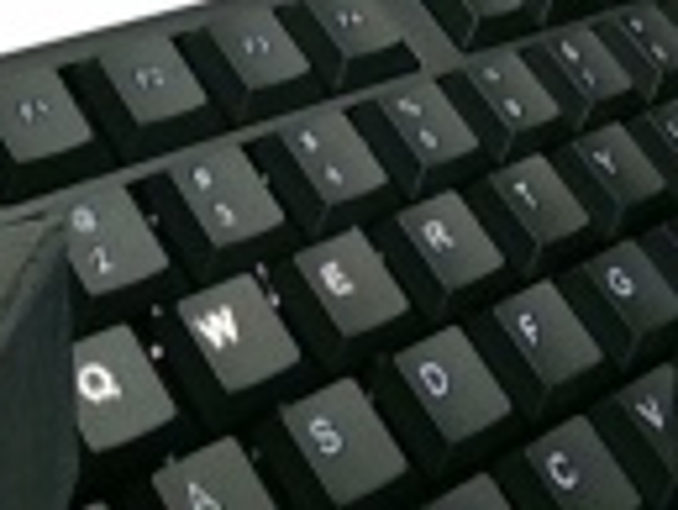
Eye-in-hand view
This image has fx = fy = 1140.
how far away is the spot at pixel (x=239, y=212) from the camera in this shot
0.159 m

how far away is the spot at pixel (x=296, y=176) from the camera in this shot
0.167 m

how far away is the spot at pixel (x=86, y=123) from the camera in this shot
0.162 m

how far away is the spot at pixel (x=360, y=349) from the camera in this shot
0.157 m

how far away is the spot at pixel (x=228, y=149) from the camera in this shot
0.167 m

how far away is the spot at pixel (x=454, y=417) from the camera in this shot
0.154 m

